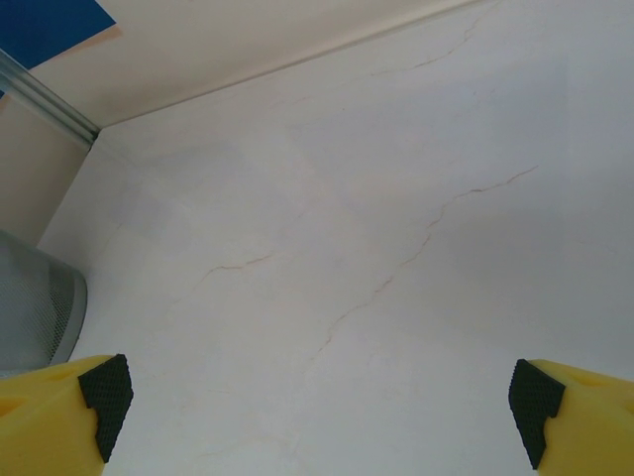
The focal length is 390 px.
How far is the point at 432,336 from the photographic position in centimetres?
26.1

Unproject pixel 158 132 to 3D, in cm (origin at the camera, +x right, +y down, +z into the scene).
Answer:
(-24.6, -16.6, 60.8)

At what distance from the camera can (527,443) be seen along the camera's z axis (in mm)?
88

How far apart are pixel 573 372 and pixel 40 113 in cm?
87.5

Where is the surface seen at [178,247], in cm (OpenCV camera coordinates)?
(-15.3, 1.1, 43.8)

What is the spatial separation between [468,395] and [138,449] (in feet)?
0.906

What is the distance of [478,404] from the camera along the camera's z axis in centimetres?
22.9

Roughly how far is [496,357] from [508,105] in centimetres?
20.8

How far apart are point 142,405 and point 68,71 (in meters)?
0.579

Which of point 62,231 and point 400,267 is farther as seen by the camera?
point 62,231

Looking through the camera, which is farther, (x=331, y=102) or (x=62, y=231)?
(x=62, y=231)

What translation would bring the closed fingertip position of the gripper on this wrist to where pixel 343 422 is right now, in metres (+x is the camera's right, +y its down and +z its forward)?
(0.018, 0.091, 0.167)

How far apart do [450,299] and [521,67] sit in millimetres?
218

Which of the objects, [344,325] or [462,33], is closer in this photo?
[344,325]

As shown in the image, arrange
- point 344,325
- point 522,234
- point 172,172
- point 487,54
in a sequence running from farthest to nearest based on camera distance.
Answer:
point 172,172, point 487,54, point 344,325, point 522,234

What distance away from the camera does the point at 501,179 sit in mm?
292

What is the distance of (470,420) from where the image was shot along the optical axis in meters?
0.227

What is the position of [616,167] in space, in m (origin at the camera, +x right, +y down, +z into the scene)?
(0.201, -0.047, 0.257)

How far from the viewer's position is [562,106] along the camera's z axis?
0.297 metres

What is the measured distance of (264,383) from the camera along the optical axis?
11.96 inches

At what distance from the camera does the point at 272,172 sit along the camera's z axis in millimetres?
424

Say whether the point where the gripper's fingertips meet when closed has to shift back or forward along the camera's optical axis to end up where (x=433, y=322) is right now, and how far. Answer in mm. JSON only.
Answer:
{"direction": "forward", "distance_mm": 171}

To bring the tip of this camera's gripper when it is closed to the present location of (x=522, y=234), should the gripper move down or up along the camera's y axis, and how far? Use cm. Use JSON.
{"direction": "up", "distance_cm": 3.6}

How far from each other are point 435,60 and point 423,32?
0.053 meters

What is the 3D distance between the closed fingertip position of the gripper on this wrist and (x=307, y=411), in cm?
20.4

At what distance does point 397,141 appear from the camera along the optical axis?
0.360m

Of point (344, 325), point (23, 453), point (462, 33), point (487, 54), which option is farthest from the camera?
point (462, 33)
